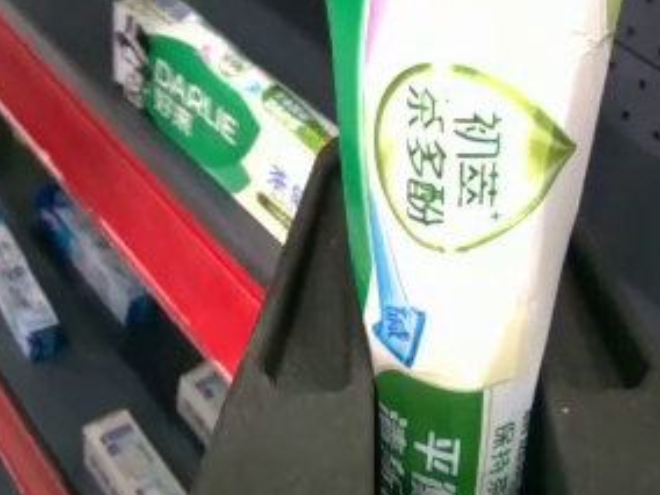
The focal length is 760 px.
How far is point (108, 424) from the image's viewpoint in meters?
0.69

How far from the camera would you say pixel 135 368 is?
2.540ft

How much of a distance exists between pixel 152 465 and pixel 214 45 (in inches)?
16.75

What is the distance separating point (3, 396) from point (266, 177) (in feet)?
1.67

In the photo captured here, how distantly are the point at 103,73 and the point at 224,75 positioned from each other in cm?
9.9

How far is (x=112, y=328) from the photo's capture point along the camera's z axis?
0.80 meters

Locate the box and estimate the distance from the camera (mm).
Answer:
(217, 115), 357 mm

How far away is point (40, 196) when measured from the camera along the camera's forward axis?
0.86 m

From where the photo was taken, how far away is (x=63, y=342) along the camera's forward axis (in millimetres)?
780

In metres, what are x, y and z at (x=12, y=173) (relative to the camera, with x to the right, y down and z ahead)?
(-0.374, -0.090, 0.913)

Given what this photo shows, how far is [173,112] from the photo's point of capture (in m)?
0.38

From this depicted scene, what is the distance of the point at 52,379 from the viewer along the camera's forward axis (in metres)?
0.75

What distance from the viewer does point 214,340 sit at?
0.34 meters

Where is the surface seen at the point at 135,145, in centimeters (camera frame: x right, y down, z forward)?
(-9.4, -5.1, 37.4)
